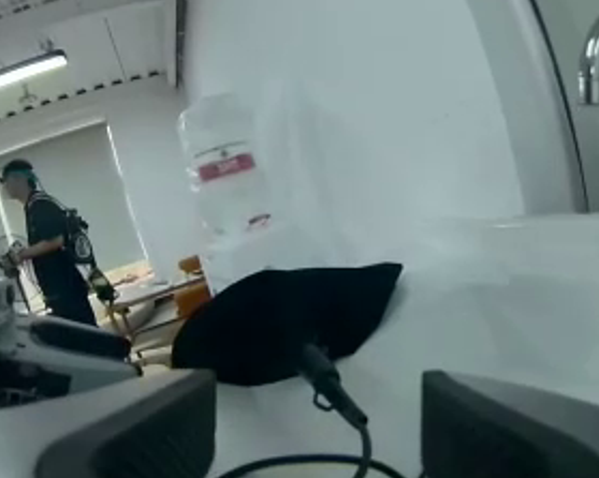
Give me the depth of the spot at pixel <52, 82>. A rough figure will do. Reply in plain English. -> I'd estimate 2.9 metres.
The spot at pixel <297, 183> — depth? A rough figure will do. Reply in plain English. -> The camera is 1.3 metres from the spot at pixel <297, 183>.
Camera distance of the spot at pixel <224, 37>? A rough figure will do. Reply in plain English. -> Roughly 1.6 metres.
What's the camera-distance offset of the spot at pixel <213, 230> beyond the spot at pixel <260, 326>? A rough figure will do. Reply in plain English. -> The gap is 0.8 metres.
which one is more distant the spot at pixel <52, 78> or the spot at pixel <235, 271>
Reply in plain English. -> The farther one is the spot at pixel <52, 78>.
